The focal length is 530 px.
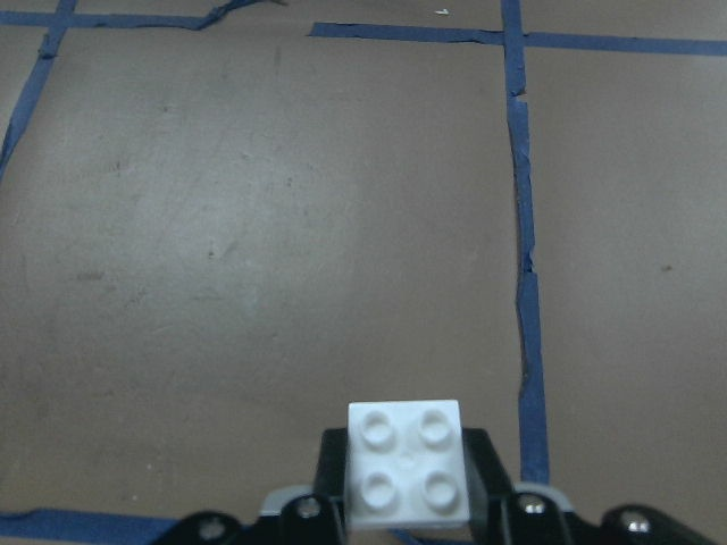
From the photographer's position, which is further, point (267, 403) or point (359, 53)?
point (359, 53)

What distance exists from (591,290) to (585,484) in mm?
75

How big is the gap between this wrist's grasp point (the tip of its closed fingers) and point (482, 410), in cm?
4.8

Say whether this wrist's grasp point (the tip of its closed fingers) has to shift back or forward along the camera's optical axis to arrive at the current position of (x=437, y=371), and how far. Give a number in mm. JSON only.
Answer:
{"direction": "forward", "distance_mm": 42}

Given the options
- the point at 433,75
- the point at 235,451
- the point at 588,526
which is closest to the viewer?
the point at 588,526

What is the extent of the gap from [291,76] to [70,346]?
0.16 meters

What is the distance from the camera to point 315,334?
0.684 ft

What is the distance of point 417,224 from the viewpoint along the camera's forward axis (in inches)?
8.98

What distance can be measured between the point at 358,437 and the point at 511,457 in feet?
0.24

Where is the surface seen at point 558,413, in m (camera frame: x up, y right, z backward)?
(-0.054, 0.070, -0.195)

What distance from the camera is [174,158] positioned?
0.24 meters

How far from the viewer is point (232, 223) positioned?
23.0 cm

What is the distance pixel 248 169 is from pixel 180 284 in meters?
0.06

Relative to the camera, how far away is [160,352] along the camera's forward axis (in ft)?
0.68

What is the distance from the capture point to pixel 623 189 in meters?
0.23

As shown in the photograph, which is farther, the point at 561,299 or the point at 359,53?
the point at 359,53

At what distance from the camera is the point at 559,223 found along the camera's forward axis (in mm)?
227

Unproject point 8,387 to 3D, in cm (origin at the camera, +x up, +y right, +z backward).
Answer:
(-4.6, -14.0, -20.1)

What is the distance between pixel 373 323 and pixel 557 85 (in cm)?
15.2

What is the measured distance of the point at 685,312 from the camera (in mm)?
210

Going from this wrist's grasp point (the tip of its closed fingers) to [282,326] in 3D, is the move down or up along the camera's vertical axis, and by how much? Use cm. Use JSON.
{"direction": "up", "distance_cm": 3.7}

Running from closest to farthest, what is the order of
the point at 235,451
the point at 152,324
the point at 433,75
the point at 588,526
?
the point at 588,526 → the point at 235,451 → the point at 152,324 → the point at 433,75

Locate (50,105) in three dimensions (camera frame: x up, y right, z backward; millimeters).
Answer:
(81, -158, -259)

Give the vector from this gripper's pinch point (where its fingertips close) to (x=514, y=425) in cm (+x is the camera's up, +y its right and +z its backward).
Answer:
(0.2, 4.2, -3.4)

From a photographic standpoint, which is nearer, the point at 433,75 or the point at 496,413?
the point at 496,413

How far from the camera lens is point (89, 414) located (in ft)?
0.65

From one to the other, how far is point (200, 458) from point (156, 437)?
0.02 meters
